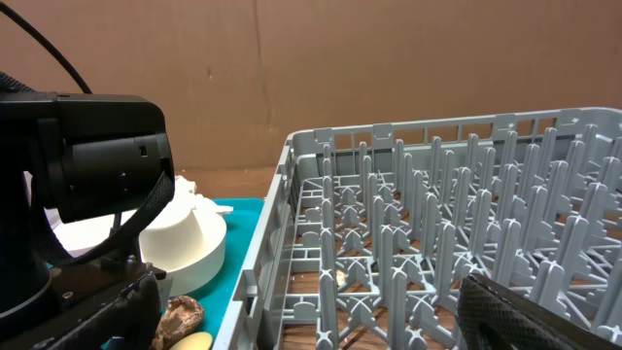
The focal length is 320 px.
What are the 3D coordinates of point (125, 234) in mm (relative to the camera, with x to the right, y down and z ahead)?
(-109, 36, 187)

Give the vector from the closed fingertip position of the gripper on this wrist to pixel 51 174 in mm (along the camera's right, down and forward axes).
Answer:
(-128, -34, 62)

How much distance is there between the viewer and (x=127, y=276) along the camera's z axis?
0.22m

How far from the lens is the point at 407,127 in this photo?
462 mm

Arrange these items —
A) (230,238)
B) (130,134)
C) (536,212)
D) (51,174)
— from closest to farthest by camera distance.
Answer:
1. (51,174)
2. (130,134)
3. (536,212)
4. (230,238)

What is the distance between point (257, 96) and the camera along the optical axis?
1.932ft

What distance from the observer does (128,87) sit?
61.3cm

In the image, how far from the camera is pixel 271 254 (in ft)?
0.90

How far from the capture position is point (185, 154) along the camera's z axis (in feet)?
2.17

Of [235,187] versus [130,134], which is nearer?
[130,134]

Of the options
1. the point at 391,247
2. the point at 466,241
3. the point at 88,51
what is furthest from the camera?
the point at 88,51

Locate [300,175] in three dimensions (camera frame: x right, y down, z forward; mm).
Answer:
(-12, 3, 503)

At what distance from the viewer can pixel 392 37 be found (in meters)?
0.52

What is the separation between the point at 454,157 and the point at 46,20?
74.4cm

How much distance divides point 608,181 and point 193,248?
47.2 centimetres

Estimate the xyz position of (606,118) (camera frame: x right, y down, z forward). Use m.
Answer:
(0.395, -0.074, 0.414)

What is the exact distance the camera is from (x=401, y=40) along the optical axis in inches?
20.47

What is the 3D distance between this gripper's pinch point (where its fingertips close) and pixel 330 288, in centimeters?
14.5

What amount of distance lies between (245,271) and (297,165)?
0.28 metres

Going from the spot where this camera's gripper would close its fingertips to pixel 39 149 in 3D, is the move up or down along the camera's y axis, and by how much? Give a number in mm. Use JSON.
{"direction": "up", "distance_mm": 47}

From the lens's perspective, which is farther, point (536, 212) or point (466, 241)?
point (466, 241)

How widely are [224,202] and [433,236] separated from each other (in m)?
0.32

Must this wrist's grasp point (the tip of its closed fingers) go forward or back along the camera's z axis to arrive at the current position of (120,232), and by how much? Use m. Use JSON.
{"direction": "forward", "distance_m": 0.092}

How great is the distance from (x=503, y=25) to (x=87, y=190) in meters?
0.59

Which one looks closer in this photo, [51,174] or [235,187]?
[51,174]

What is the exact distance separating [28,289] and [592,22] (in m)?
0.73

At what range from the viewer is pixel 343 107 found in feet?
1.90
